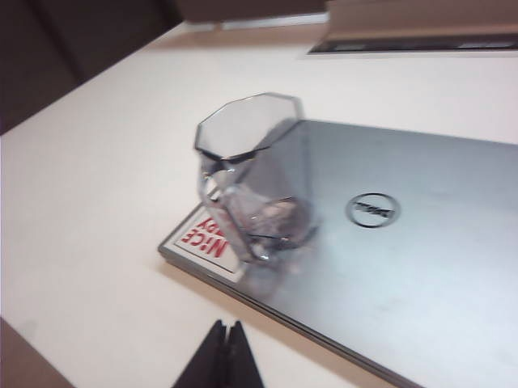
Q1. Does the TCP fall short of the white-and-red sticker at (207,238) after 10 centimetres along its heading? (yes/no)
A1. yes

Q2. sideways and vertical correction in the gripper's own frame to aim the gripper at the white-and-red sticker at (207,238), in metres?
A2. left 0.045 and down 0.126

